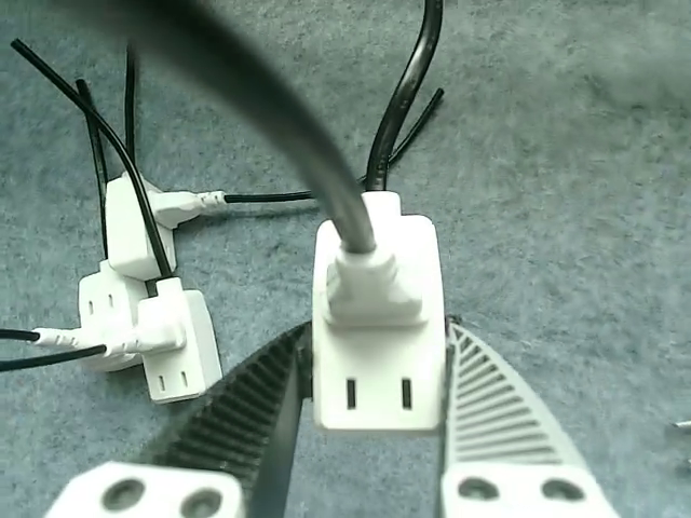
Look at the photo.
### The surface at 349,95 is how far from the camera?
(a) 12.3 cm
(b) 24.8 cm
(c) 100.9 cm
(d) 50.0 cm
(b)

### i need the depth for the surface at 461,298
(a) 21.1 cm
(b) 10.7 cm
(a)

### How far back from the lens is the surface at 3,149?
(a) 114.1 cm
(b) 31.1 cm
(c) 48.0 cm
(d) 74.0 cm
(b)

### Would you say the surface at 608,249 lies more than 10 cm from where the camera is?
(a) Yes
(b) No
(a)

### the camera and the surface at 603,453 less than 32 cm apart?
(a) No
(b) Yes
(b)

